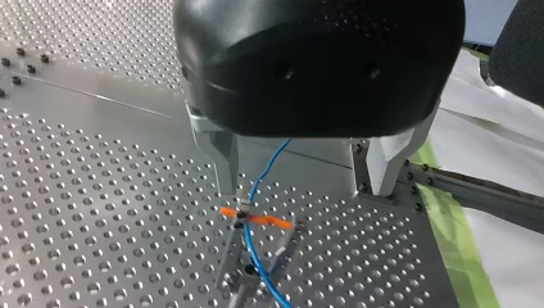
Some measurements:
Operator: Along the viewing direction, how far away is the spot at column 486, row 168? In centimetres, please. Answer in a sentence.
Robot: The scene depth at the spot at column 486, row 168 is 60.3cm.
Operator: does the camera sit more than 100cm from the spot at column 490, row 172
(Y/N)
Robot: N.
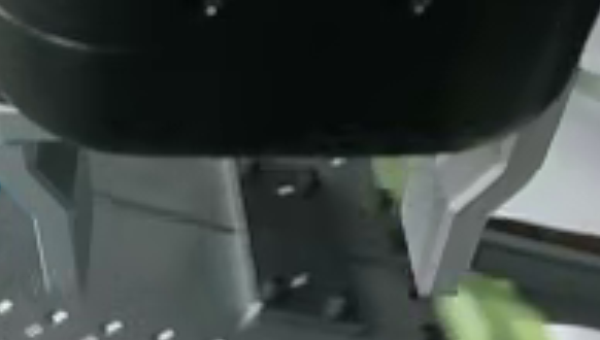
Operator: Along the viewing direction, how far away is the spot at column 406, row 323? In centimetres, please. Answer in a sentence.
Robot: The scene depth at the spot at column 406, row 323 is 40.3cm.
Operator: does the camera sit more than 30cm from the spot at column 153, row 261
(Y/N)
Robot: Y.
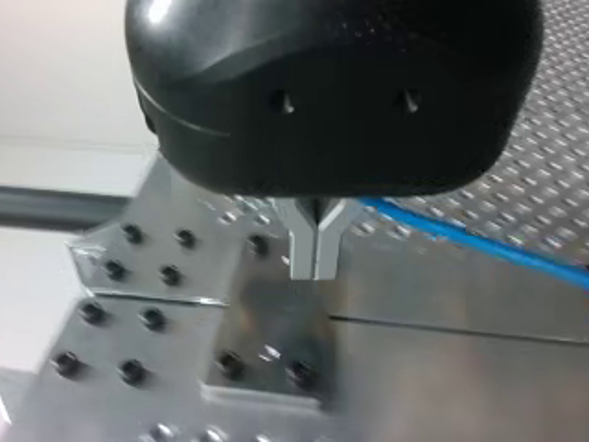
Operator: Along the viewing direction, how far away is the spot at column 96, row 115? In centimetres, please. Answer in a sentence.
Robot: The scene depth at the spot at column 96, row 115 is 160.4cm.
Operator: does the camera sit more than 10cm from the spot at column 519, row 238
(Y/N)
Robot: Y.
